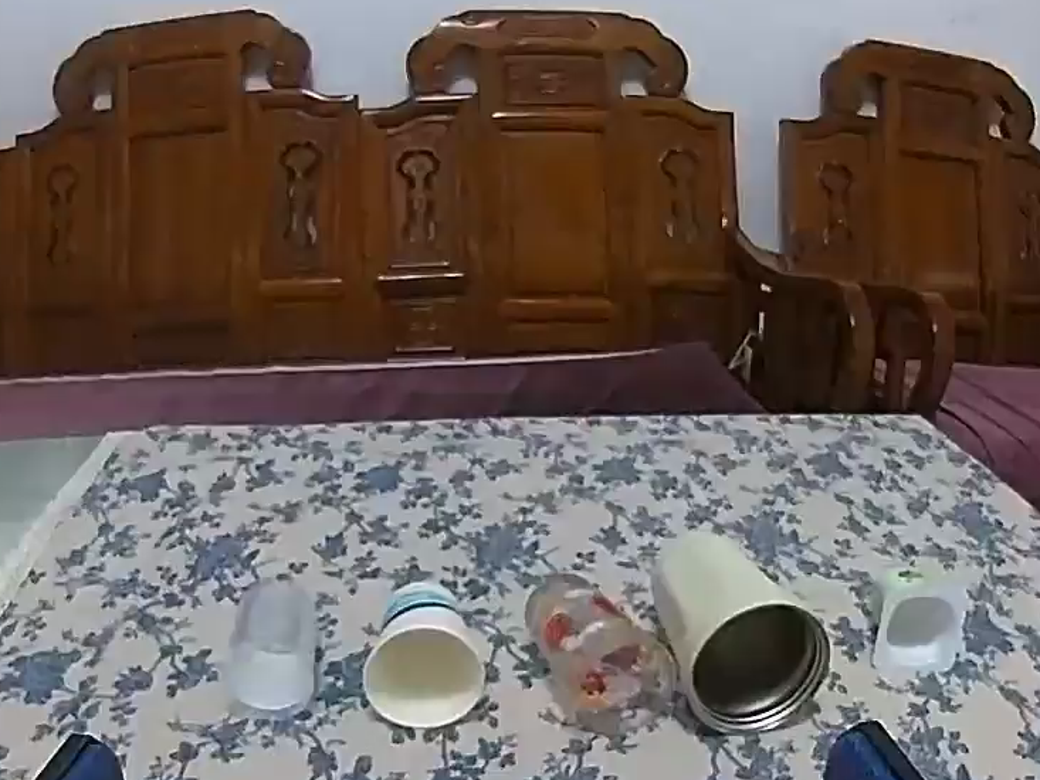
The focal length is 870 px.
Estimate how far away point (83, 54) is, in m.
1.440
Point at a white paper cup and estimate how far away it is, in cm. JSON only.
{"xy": [426, 664], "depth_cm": 51.0}
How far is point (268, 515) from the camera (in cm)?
77.6
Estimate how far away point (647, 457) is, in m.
0.888
